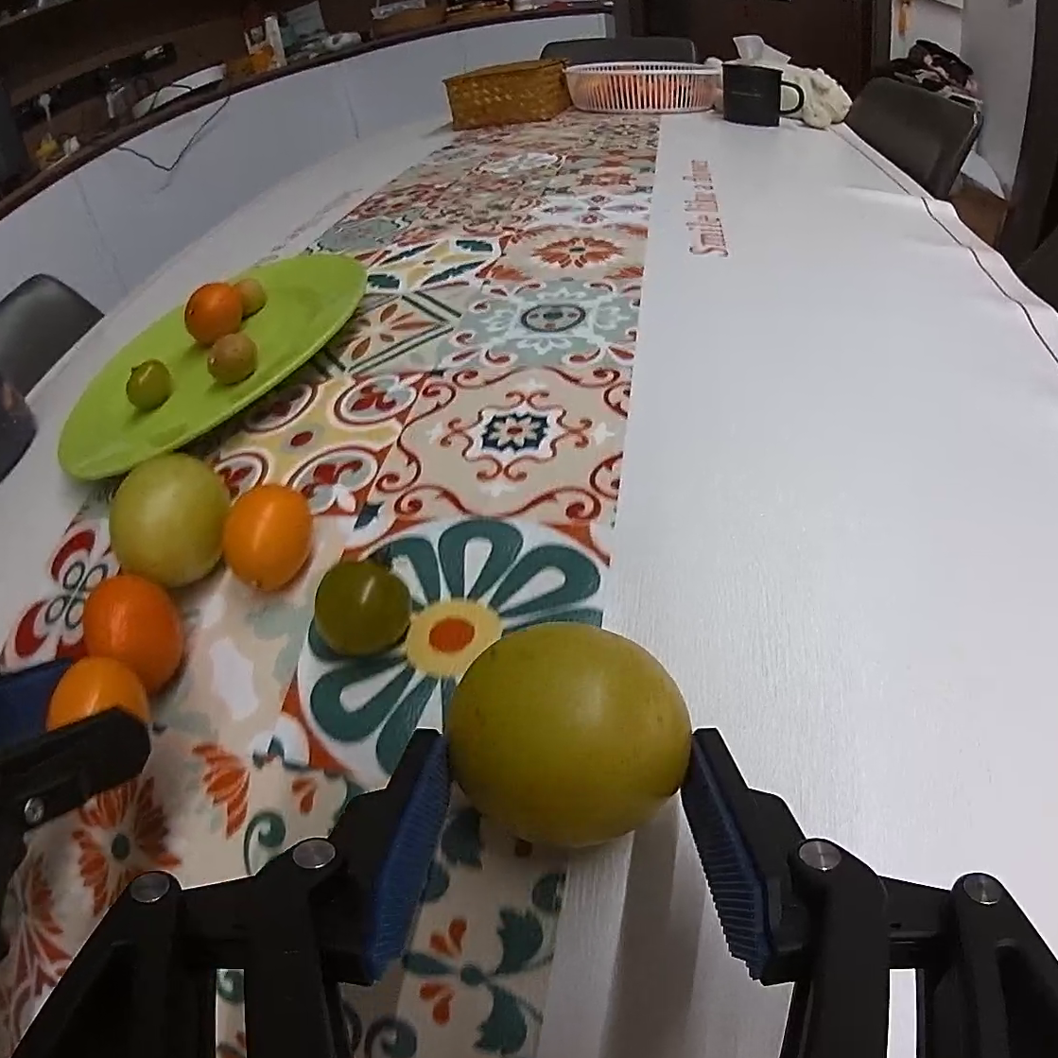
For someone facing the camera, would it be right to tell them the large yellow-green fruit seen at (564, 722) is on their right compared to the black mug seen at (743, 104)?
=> yes
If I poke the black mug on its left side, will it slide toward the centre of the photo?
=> no
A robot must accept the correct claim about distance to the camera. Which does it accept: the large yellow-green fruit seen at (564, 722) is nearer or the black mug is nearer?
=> the large yellow-green fruit is nearer
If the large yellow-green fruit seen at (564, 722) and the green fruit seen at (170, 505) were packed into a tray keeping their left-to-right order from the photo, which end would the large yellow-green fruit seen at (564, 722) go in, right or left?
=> right
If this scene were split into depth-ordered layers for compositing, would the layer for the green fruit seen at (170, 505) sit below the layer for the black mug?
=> no
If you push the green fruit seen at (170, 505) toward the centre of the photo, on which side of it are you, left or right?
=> left
